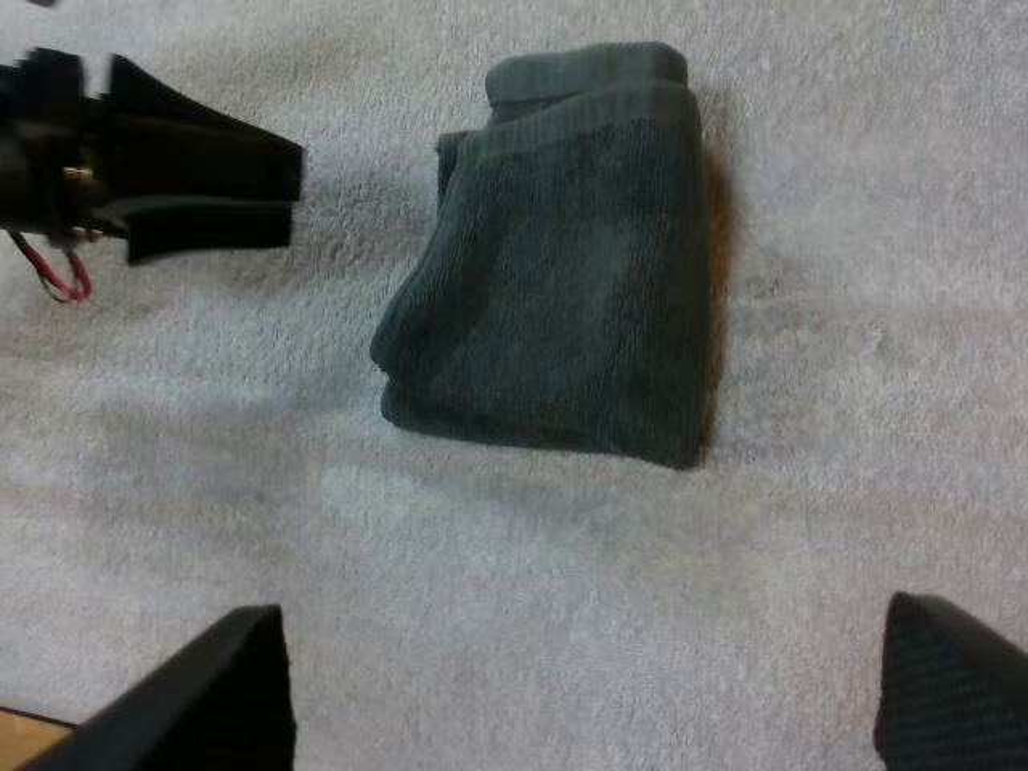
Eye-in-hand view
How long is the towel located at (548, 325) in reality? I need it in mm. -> 146 mm
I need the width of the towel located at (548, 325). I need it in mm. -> 104 mm
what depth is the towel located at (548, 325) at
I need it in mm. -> 346 mm
